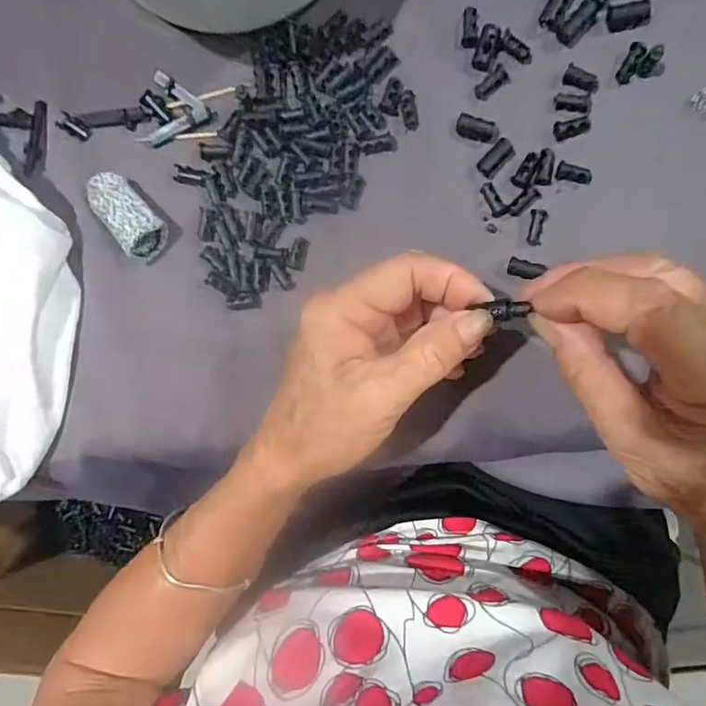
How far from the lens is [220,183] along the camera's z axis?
0.287 meters

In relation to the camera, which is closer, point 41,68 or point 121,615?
point 121,615

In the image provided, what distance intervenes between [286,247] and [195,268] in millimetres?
51

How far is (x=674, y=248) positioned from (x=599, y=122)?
0.073 m

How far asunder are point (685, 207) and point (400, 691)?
0.270 m

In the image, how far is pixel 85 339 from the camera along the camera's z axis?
0.993 feet

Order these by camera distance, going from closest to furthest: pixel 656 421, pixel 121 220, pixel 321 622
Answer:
1. pixel 656 421
2. pixel 321 622
3. pixel 121 220

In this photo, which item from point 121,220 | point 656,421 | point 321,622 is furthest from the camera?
point 121,220

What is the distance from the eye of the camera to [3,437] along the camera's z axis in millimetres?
289

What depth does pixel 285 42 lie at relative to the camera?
281 mm

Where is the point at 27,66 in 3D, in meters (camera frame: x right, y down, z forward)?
(-0.175, -0.153, 0.310)

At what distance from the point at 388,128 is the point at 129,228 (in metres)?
0.143

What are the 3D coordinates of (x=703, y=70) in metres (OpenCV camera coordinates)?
(0.171, -0.135, 0.256)

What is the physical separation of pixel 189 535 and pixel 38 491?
139 mm

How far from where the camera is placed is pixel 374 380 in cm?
20.6

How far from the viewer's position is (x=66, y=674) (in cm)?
25.7

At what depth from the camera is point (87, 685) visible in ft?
0.819

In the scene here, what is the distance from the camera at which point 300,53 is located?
28.1 cm

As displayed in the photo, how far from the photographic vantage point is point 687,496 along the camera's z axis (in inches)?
7.09

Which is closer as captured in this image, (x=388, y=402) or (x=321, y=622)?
(x=388, y=402)

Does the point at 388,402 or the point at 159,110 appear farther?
the point at 159,110

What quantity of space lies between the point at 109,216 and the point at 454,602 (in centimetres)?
27.2

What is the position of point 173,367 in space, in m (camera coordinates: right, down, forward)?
(-0.100, 0.010, 0.297)
